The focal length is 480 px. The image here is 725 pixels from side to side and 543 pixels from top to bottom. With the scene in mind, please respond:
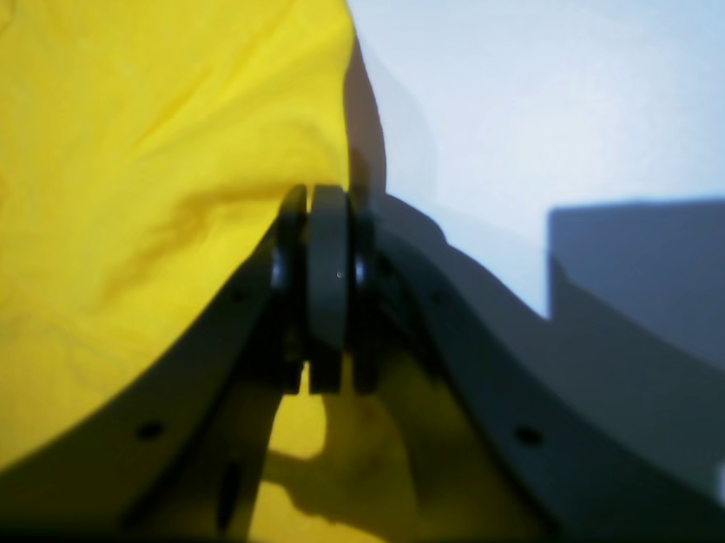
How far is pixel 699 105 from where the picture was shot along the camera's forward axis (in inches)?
3.65

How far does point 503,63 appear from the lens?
105 mm

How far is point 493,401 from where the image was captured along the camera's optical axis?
0.06 metres

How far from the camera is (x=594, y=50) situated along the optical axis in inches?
3.86

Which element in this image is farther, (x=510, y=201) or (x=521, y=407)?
(x=510, y=201)

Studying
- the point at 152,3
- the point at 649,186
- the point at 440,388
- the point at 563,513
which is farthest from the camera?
the point at 152,3

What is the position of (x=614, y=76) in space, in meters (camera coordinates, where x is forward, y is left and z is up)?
(0.098, -0.050, 0.039)

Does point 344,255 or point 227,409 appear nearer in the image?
point 227,409

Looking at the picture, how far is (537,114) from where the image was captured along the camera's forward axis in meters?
0.10

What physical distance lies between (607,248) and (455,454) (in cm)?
6.1

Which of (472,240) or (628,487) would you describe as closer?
(628,487)

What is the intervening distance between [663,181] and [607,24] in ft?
0.11

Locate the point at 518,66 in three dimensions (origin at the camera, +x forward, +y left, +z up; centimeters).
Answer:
(10.4, -3.4, 4.4)

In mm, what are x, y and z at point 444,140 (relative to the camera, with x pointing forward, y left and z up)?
(112, -19, 31)

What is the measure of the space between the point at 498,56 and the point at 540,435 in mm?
82

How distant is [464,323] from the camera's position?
0.08 m

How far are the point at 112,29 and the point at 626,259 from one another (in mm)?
155

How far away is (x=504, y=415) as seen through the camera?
0.202 feet

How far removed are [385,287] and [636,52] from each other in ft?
0.22

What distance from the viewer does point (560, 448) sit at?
2.25 inches

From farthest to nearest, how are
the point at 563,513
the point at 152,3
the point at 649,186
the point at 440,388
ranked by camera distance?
1. the point at 152,3
2. the point at 649,186
3. the point at 440,388
4. the point at 563,513

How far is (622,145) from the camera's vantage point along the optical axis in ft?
0.33
